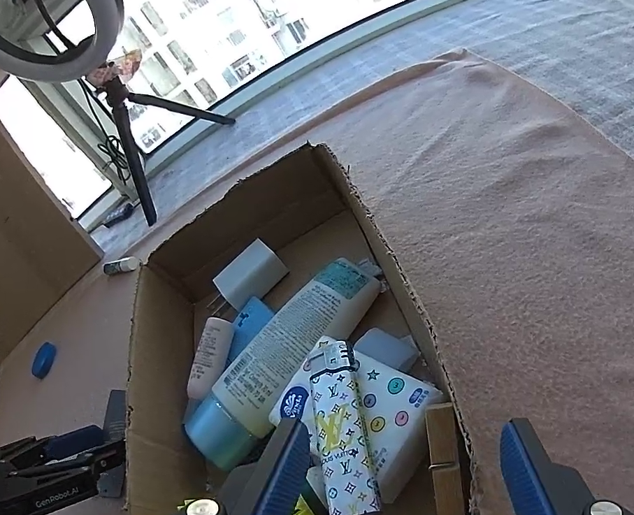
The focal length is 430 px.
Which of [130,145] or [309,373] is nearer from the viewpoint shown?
[309,373]

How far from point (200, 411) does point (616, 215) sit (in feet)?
0.898

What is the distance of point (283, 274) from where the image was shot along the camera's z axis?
0.308 metres

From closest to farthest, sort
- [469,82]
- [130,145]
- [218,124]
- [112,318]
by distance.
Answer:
[469,82] → [112,318] → [130,145] → [218,124]

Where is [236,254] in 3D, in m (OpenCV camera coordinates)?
(-0.064, -0.004, 0.339)

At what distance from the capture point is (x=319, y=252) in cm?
31.1

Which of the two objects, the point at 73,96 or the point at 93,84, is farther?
the point at 73,96

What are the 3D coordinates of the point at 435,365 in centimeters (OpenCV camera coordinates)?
(4.8, 4.4, 16.9)

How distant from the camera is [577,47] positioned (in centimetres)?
35.1

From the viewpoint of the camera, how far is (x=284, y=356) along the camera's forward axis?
0.234 meters

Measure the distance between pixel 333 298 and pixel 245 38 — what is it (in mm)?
521

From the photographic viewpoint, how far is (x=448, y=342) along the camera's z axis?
0.221m

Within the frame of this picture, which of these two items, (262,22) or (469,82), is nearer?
(469,82)

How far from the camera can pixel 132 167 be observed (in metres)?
0.518

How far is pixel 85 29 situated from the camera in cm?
41.0

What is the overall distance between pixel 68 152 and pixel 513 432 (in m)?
0.748

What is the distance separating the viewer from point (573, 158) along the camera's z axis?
254mm

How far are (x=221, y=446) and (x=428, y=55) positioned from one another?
1.538ft

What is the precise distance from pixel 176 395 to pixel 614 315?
0.883 feet

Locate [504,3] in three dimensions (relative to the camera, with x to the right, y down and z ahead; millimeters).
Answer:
(243, -379, 502)

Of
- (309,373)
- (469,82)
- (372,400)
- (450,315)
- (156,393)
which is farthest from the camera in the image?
(469,82)

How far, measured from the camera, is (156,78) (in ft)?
1.992

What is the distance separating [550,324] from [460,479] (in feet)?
0.320
